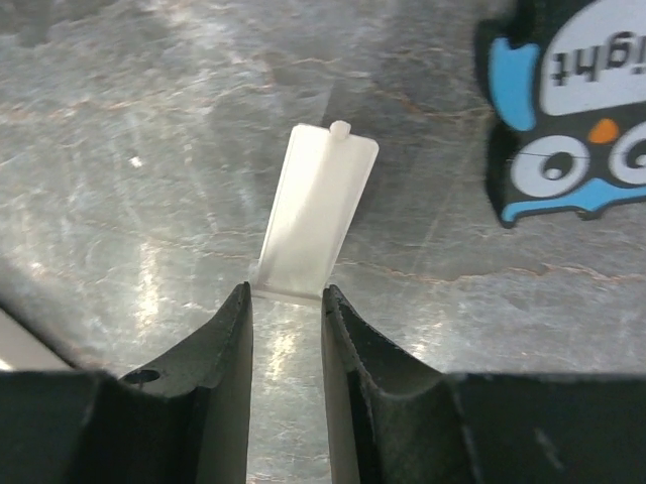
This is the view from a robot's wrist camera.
Seen from the camera, the surface at 133,139 lies at a depth of 14.0 cm.
The surface at 348,138 is more remote from the camera than the surface at 378,454 by 5.7 cm.
From the lens, the surface at 467,61 is about 11.9 cm away.
By my estimate, the surface at 445,84 is 12.4 cm from the camera.
